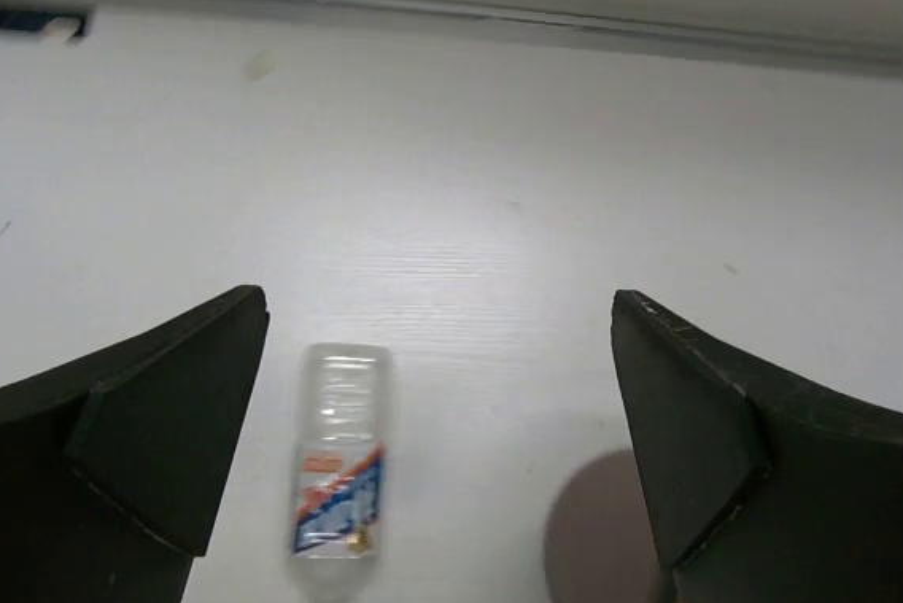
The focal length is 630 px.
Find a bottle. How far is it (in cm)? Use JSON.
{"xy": [347, 377], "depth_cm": 48.3}
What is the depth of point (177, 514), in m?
0.105
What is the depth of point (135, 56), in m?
0.567
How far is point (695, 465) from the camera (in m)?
0.097
